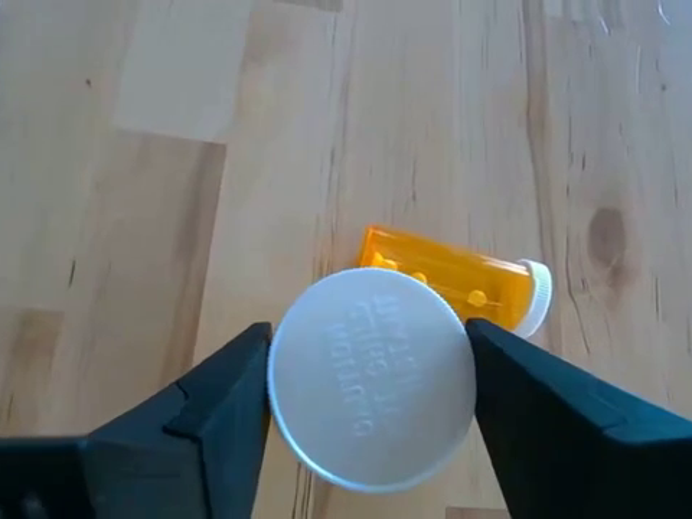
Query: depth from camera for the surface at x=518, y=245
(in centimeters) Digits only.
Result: 18.2
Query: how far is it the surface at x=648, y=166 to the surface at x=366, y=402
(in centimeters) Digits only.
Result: 18.0
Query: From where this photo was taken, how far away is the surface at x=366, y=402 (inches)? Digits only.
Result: 3.6
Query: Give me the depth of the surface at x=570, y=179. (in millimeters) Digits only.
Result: 194
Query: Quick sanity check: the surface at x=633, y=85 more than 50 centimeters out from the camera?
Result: no
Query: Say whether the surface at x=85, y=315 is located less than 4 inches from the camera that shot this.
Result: no
